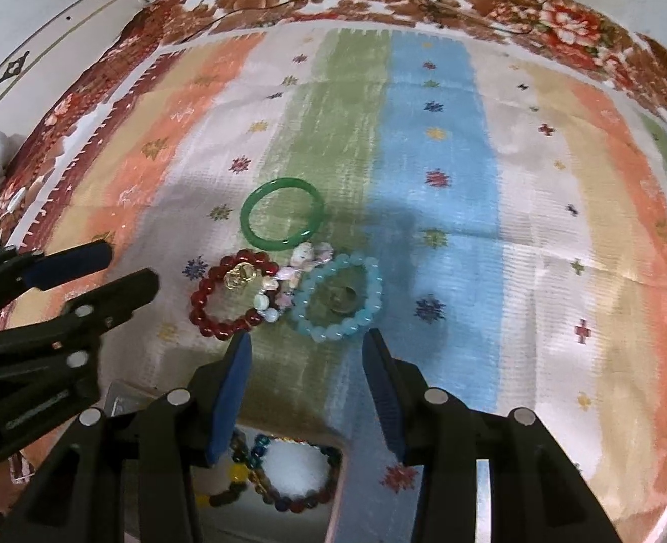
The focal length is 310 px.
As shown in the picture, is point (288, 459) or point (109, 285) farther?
point (288, 459)

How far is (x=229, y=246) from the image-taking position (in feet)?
0.818

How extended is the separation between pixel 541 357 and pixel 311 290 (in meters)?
0.185

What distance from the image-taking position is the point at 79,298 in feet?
0.314

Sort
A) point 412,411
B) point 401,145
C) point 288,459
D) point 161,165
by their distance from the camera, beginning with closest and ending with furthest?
1. point 412,411
2. point 288,459
3. point 401,145
4. point 161,165

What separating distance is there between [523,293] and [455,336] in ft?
0.227

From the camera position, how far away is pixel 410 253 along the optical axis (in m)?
0.232

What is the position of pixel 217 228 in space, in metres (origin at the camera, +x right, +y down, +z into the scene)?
(-0.102, -0.038, 0.259)

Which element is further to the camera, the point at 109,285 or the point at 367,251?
the point at 367,251

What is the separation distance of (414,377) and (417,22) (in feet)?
1.974

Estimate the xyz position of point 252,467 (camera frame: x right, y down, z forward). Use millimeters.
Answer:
(-52, 132, 173)

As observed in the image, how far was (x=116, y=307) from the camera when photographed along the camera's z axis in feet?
0.349

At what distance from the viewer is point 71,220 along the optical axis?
288 millimetres

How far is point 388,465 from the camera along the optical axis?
16.9 cm

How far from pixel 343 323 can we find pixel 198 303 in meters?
0.112

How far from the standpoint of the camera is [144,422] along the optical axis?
6.2cm

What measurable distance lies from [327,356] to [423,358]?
0.066 m

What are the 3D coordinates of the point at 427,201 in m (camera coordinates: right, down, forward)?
(0.080, -0.058, 0.249)

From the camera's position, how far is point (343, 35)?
40.0 centimetres

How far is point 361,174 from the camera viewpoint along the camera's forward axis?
0.267 meters

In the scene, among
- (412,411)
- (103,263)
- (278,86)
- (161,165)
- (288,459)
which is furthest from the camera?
(278,86)

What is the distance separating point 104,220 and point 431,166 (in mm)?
353

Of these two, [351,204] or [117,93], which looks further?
[117,93]
